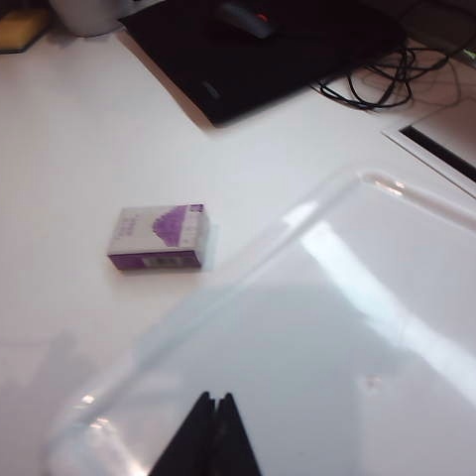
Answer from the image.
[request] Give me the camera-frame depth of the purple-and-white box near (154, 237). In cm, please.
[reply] 36.9 cm
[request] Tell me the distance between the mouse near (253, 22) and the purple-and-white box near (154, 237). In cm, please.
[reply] 35.4 cm
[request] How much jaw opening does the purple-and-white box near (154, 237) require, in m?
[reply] 0.054 m
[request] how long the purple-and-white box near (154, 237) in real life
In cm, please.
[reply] 7.9 cm
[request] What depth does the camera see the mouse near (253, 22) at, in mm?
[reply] 579 mm
